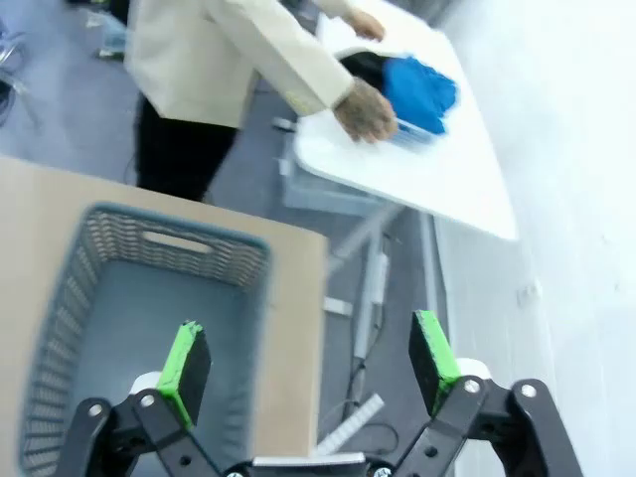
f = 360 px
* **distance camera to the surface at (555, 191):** 1.21 metres
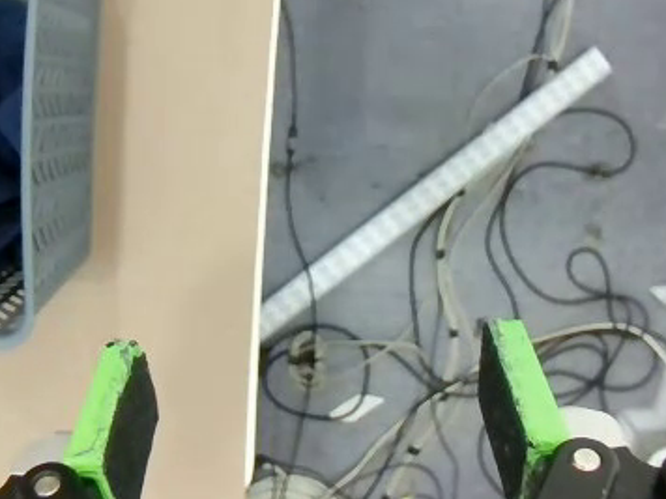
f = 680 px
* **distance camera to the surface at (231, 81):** 0.43 metres
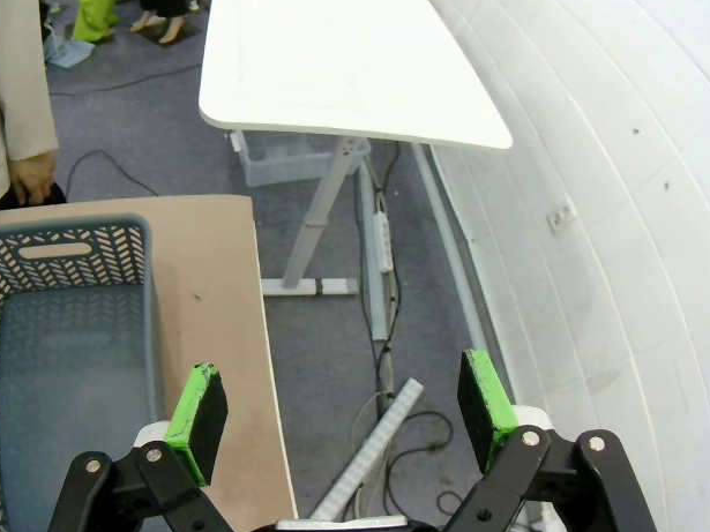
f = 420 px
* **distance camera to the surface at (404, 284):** 1.64 metres
